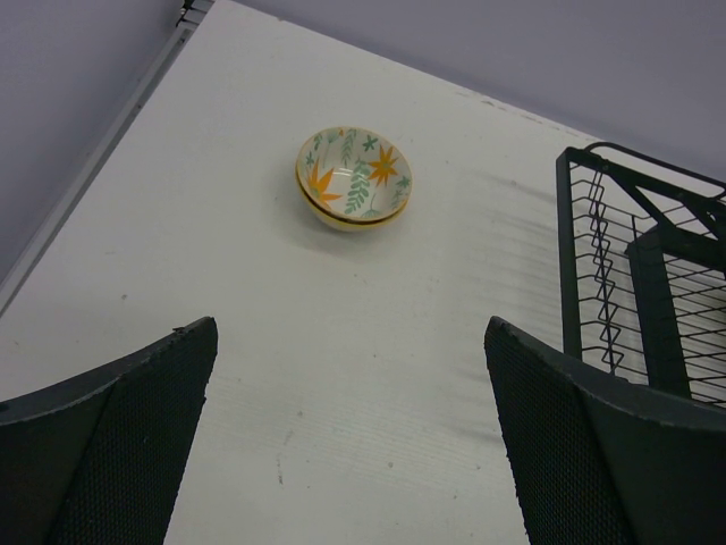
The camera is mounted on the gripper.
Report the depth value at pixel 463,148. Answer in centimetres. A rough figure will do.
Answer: 61
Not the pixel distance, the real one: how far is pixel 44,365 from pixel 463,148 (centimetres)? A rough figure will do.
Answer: 53
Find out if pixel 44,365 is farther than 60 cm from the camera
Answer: no
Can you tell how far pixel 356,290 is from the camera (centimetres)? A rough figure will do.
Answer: 47
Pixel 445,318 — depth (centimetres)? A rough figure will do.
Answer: 48
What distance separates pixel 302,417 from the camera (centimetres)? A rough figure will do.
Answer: 39
